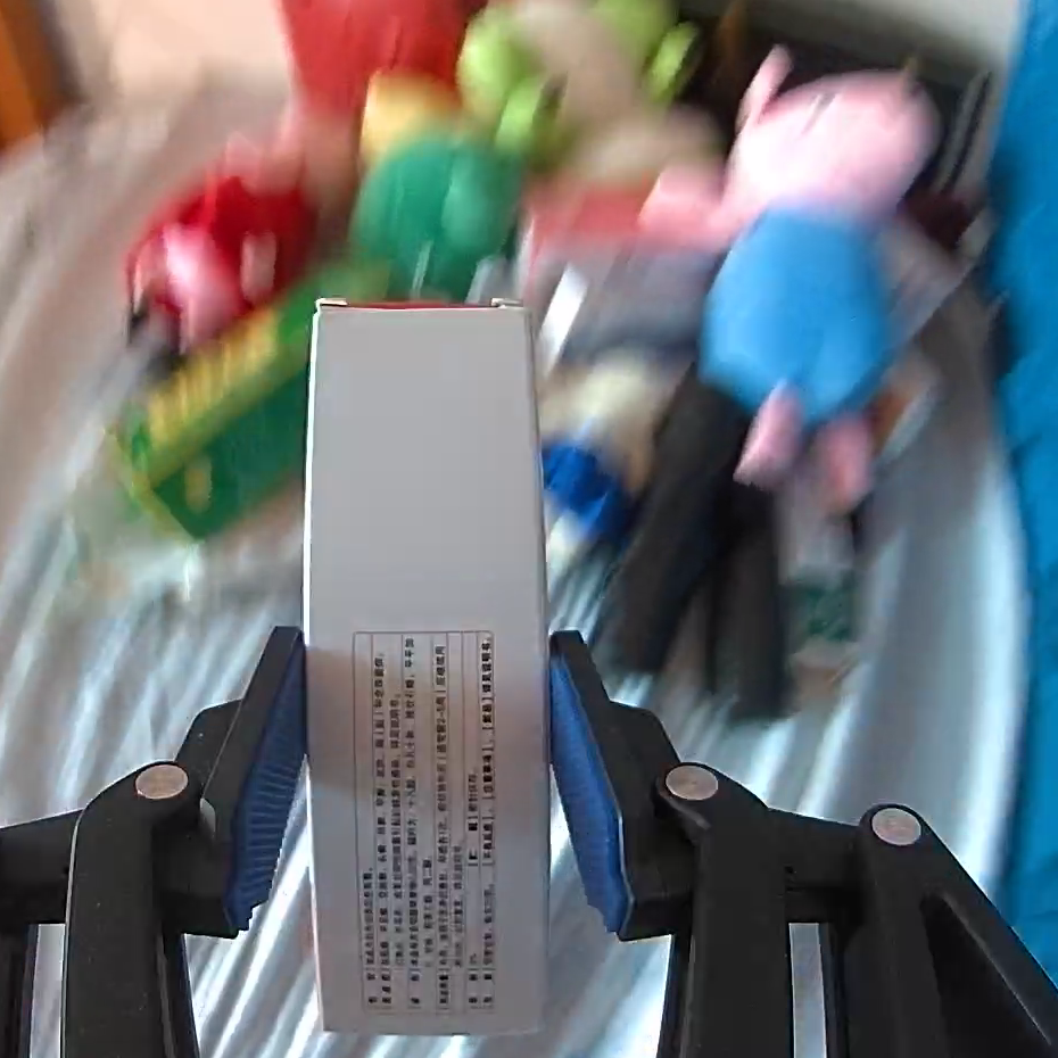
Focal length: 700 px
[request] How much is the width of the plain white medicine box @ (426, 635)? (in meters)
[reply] 0.037 m
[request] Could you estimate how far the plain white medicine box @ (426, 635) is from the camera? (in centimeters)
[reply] Approximately 10.8 cm.
